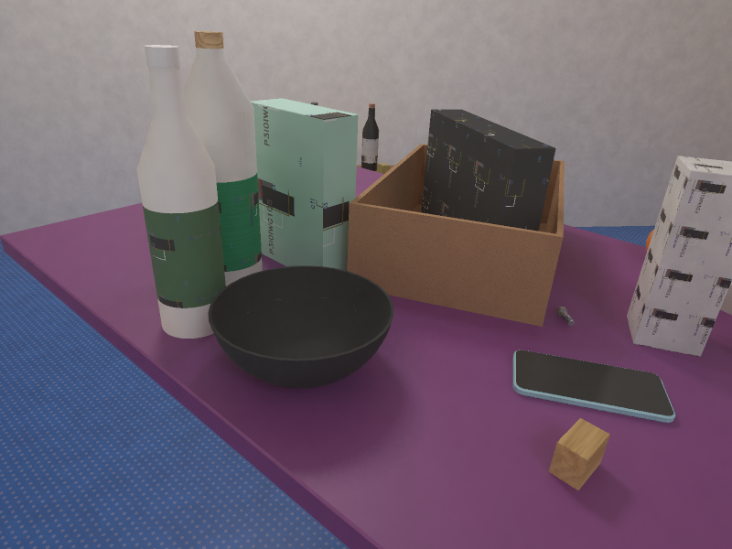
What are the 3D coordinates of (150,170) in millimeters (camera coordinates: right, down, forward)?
(-209, -101, 500)

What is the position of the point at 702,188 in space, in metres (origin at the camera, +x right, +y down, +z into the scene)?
(0.340, -0.087, 0.520)

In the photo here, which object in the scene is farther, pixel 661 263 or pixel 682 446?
pixel 661 263

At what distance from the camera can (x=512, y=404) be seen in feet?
1.660

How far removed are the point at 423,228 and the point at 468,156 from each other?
0.170 metres

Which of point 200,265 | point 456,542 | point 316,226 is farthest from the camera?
point 316,226

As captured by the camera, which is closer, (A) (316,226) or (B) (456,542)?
(B) (456,542)

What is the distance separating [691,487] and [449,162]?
21.01 inches

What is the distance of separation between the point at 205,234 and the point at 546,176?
0.419 metres

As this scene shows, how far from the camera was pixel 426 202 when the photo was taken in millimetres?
908

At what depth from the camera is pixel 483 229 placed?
61.1 centimetres

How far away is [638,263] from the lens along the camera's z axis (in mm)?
822

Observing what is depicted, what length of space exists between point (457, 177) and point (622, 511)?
0.507 metres

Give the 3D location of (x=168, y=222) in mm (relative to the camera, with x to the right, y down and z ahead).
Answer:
(-199, -52, 519)

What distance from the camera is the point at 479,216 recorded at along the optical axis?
0.722 m

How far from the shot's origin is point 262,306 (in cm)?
58.6

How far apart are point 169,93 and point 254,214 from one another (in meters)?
0.189

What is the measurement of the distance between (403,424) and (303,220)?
0.326 metres

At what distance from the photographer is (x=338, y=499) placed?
39.9 cm

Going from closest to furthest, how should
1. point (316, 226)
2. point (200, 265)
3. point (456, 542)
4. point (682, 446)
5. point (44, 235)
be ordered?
point (456, 542)
point (682, 446)
point (200, 265)
point (316, 226)
point (44, 235)

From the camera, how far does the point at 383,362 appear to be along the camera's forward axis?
55.8cm

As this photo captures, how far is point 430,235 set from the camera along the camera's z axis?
2.090 ft
